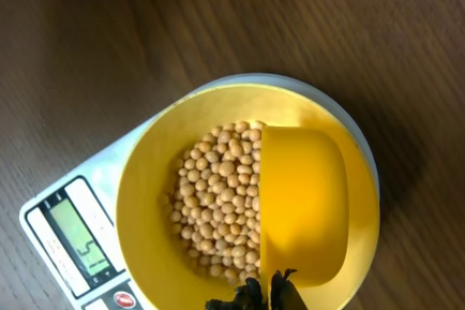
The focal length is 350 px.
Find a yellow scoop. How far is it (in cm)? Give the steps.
Location: (303, 188)
Edges: (304, 128), (304, 286)
Size in the image = 286 - 128 = 158 px
Physical size ≈ 5.5 cm
Depth = focal length * physical size / size in the image = 350 * 5.5 / 158 = 12.2 cm
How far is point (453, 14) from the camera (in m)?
0.22
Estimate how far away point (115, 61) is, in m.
0.23
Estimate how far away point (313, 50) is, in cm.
22.8
